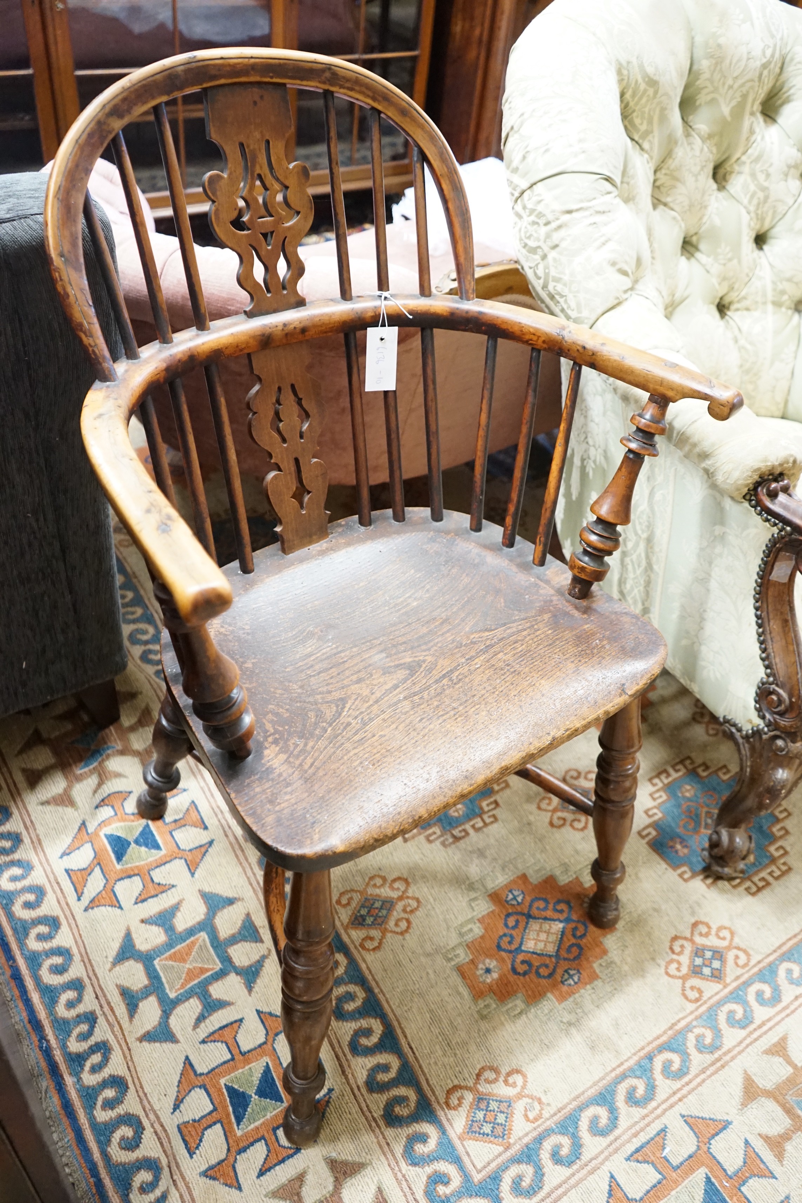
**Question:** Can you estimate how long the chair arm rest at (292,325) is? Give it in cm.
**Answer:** 57.3 cm

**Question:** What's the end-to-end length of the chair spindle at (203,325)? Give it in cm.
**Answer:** 43.7 cm

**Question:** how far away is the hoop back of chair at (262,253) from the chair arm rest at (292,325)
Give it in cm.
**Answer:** 7.0 cm

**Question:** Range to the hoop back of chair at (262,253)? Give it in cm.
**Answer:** 111.1 cm

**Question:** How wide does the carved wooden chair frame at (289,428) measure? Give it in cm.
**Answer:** 58.1 cm

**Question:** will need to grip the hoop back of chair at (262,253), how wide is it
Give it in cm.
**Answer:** 45.2 cm

